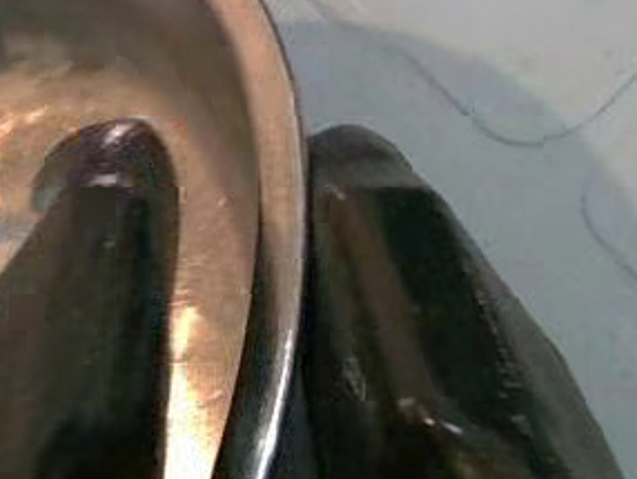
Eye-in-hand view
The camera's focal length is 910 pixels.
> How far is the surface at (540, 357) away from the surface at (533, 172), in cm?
3.1 centimetres.
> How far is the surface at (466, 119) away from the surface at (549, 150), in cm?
1.2 centimetres.
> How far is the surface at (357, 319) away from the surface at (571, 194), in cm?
3.9 centimetres.
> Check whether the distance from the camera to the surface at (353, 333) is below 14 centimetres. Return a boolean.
True
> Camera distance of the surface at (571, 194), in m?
0.103 metres.
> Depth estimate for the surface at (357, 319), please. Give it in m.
0.074 metres.
